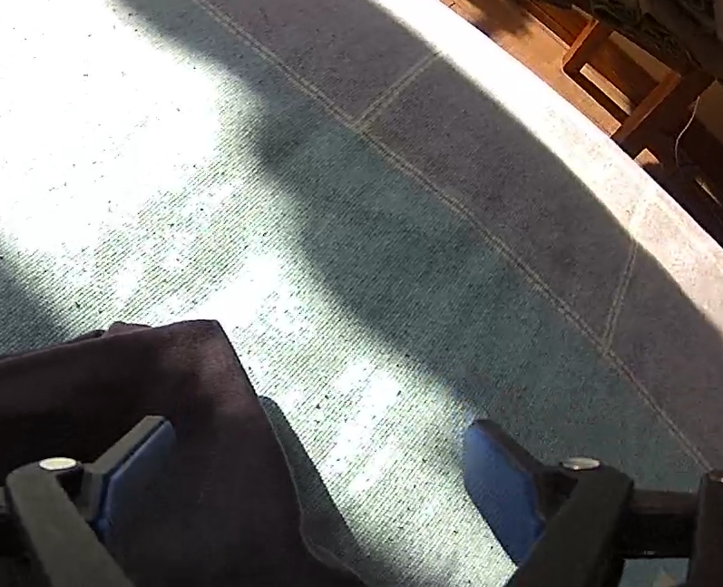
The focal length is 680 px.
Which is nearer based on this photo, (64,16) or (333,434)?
(333,434)

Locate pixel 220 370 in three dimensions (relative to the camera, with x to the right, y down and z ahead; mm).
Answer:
(-45, 25, 212)

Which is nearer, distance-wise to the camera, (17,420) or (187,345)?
(17,420)

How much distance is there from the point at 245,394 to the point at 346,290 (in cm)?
7.4

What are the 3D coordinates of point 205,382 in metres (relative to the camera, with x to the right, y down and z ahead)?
(-0.049, 0.028, 0.208)

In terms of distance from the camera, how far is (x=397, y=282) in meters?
0.281

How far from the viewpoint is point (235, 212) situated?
0.269m

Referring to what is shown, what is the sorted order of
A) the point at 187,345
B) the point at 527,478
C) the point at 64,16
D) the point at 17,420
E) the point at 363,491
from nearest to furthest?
1. the point at 527,478
2. the point at 17,420
3. the point at 187,345
4. the point at 363,491
5. the point at 64,16

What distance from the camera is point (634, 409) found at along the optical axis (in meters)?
0.300

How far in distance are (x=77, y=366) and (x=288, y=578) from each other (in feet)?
0.301

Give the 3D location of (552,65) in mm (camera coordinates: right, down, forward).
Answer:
(370, -433, 1214)

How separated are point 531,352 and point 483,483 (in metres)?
0.164

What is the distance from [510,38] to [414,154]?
102.3 cm

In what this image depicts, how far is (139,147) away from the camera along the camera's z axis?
10.50 inches

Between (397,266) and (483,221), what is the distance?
0.054 m

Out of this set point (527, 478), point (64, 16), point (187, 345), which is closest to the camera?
point (527, 478)

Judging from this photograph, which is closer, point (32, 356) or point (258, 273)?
point (32, 356)

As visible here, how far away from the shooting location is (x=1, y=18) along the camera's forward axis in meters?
0.270

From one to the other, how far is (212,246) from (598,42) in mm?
1141

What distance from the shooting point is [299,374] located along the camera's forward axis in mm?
250

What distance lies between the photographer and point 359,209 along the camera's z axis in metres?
0.289

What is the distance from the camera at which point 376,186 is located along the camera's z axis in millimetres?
297

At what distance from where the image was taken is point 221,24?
0.309 m
